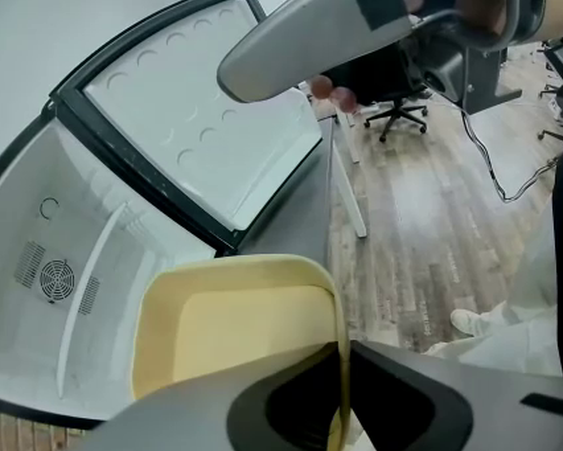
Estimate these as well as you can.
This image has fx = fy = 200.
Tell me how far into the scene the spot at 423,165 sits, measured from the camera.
About 131.8 cm from the camera.
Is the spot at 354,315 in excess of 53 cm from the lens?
yes
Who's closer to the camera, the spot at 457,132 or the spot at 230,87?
It's the spot at 230,87.
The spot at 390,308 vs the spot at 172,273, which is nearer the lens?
The spot at 172,273 sits closer.
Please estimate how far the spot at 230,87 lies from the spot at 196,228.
I get 39.1 cm.
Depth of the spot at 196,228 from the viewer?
Around 43.8 cm.
